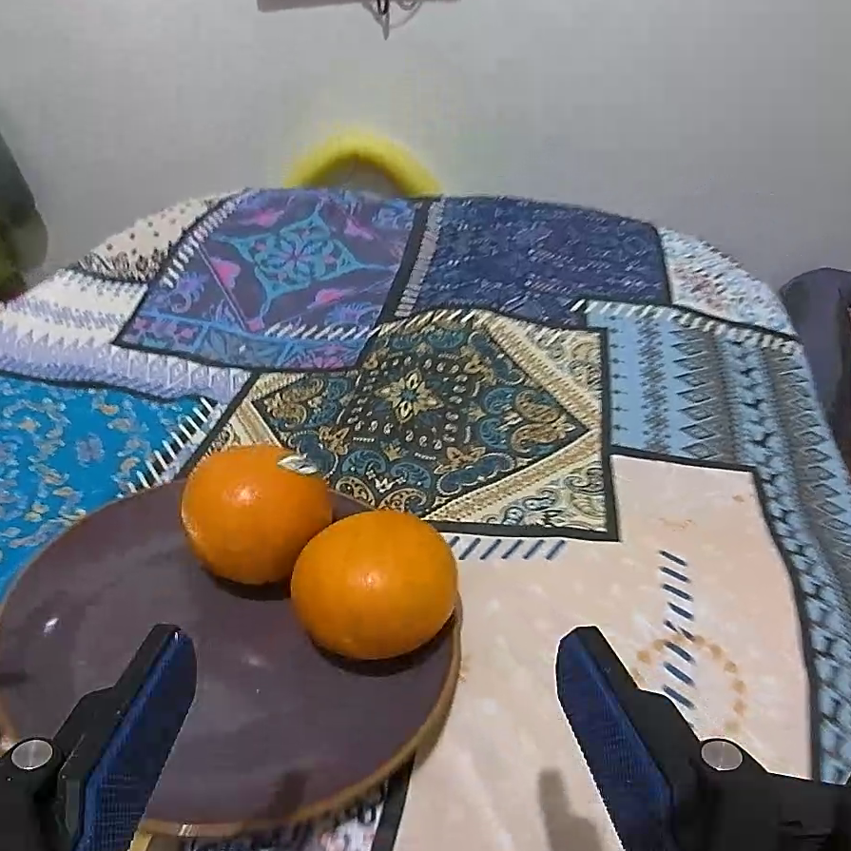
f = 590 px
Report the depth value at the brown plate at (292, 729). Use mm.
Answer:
It's about 201mm away.
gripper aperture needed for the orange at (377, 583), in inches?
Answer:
My estimate is 2.4in.
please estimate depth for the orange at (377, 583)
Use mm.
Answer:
Roughly 206mm from the viewpoint.
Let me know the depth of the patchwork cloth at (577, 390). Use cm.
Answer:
It's roughly 34.9cm from the lens.
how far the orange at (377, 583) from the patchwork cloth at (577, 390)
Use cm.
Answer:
Roughly 21.3cm in a straight line.
